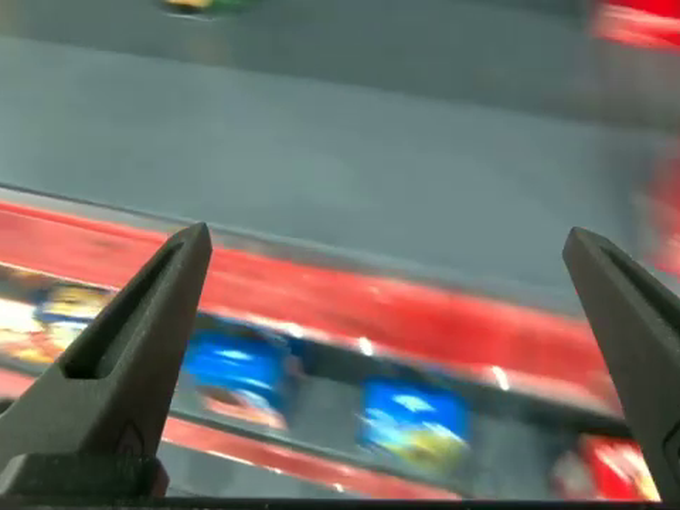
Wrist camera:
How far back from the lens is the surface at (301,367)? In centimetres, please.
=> Around 55.5 centimetres
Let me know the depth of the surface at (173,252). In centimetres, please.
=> Around 10.8 centimetres
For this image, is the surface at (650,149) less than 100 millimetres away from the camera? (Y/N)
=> N
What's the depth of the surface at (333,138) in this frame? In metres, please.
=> Around 0.283 metres
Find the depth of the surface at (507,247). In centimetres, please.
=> Around 23.1 centimetres
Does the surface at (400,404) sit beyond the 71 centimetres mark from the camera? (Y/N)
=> N
